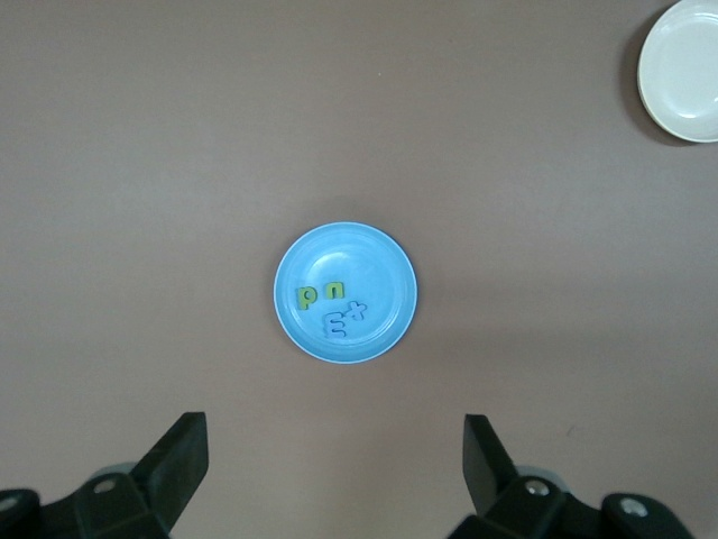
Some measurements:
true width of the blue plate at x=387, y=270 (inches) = 8
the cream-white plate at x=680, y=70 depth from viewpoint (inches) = 24
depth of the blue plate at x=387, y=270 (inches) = 25
